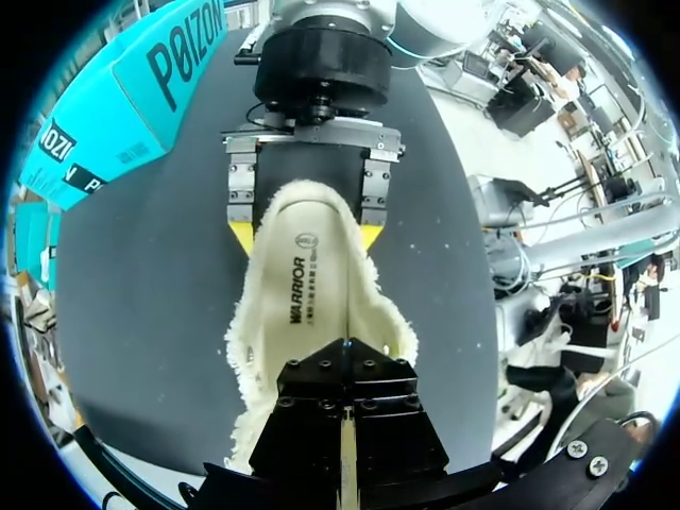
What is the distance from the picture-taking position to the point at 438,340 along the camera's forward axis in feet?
0.688

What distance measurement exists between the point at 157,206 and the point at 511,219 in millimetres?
1155

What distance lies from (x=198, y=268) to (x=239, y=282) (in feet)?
0.147

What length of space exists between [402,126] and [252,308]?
272 mm

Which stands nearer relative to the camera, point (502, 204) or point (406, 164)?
point (406, 164)

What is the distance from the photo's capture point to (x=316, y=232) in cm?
17.1

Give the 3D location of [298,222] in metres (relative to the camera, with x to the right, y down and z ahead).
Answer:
(-0.037, -0.029, 0.169)

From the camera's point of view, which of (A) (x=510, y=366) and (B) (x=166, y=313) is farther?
(A) (x=510, y=366)

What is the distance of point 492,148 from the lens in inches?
52.17

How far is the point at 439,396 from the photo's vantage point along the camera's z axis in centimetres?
20.0

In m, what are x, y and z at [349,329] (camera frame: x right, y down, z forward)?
(0.002, 0.051, 0.161)

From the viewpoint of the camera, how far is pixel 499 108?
1.229m

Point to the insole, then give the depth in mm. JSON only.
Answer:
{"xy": [303, 287], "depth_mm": 167}

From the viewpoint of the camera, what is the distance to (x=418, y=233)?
224mm

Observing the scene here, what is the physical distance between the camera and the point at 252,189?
14.6cm

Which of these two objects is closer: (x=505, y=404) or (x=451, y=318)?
(x=451, y=318)

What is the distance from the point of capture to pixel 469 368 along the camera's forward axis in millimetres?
213

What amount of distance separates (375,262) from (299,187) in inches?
3.86
